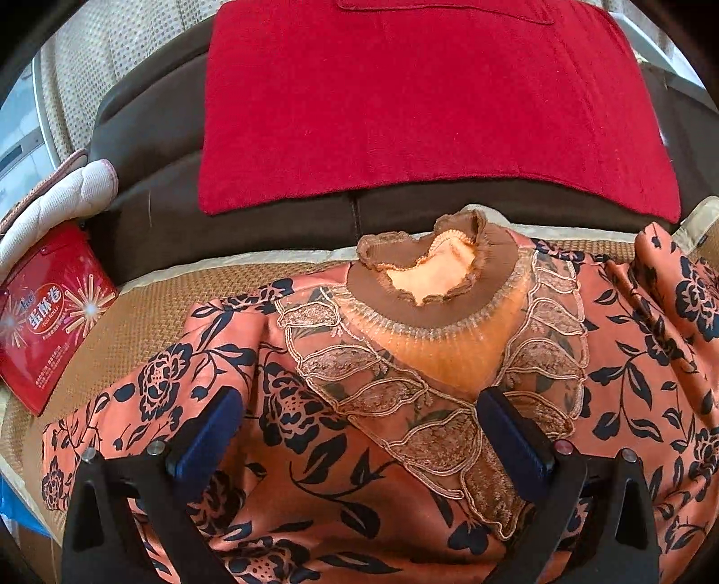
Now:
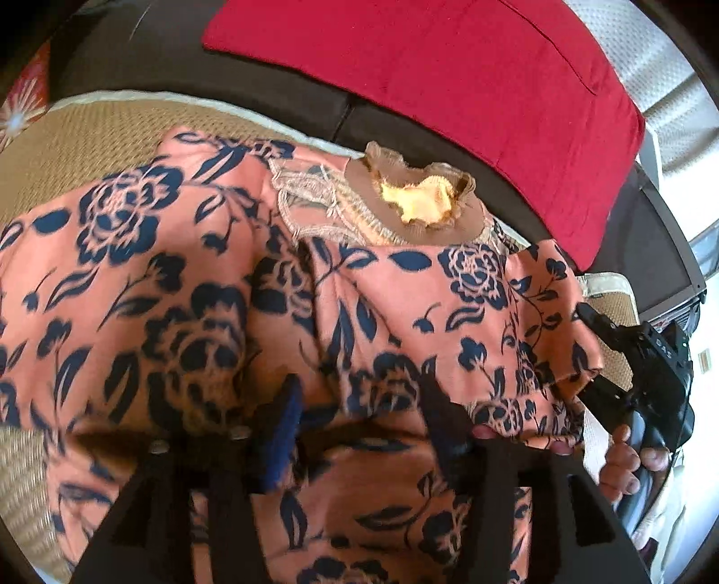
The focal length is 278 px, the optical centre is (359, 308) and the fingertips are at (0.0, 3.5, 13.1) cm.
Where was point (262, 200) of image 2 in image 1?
[269, 344]
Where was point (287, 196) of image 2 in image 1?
[292, 331]
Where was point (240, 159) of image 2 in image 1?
[228, 320]
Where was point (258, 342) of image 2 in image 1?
[260, 471]
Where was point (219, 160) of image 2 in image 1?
[212, 328]
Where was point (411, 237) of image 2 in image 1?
[428, 320]
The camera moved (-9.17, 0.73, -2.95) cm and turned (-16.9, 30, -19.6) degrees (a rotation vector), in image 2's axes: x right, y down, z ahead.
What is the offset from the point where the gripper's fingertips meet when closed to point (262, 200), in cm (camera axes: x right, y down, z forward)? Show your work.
In image 1: (269, 344)
Lens distortion: large, but it mostly cancels out here
Without the rotation = (269, 344) rotated by (16.9, -30, 19.6) degrees = (53, 177)
Parallax in x = 53 − 262 = -209 px
Pixels from centre = 53 − 359 = -306 px
Depth = (focal length × move right − pixels from centre × move ahead) ÷ parallax = (278 × (-9.17) − (-306) × (-2.95)) ÷ (-209) = (-2549.26 − 902.7) ÷ (-209) = -3451.96 ÷ (-209) = 16.5 cm
Right of the camera ≈ -6.4 cm
Down from the camera ≈ -7.1 cm
Offset = (right, down, depth) − fingertips = (-6.4, -7.1, 16.5) − (0.0, 3.5, 13.1) = (-6.4, -10.6, 3.4) cm
Between the fingers? no
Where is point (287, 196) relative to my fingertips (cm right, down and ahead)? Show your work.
In image 1: (292, 331)
Lens distortion: small
Without the rotation = (292, 331) rotated by (16.9, -30, 19.6) degrees = (101, 175)
Parallax in x = 101 − 287 = -186 px
Pixels from centre = 101 − 359 = -258 px
Depth = (focal length × move right − pixels from centre × move ahead) ÷ parallax = (278 × (-9.17) − (-258) × (-2.95)) ÷ (-186) = (-2549.26 − 761.1) ÷ (-186) = -3310.36 ÷ (-186) = 17.8 cm
Right of the camera ≈ -5.0 cm
Down from the camera ≈ -7.7 cm
Offset = (right, down, depth) − fingertips = (-5.0, -7.7, 17.8) − (0.0, 3.5, 13.1) = (-5.0, -11.2, 4.7) cm
Between the fingers? no
